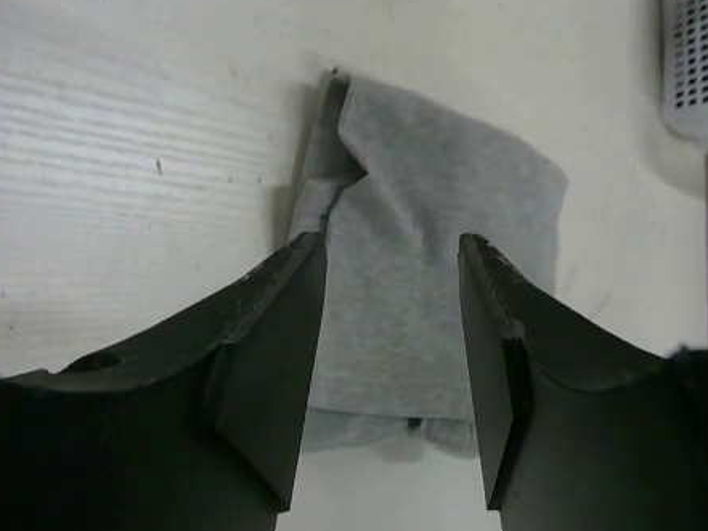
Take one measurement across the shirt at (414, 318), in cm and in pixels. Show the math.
True span ≈ 15.3 cm
Edges: (399, 433), (442, 107)
Span in the image = √((442 − 399)² + (433 − 107)²) = 329 px
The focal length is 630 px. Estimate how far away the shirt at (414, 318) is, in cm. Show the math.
Depth = focal length × true span / span in the image = 630 × 15.3 / 329 = 29.3 cm
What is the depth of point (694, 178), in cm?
71.7
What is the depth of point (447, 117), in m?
0.301
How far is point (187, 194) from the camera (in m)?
0.234
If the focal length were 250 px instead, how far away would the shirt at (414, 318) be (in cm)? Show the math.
Depth = focal length × true span / span in the image = 250 × 15.3 / 329 = 11.6 cm
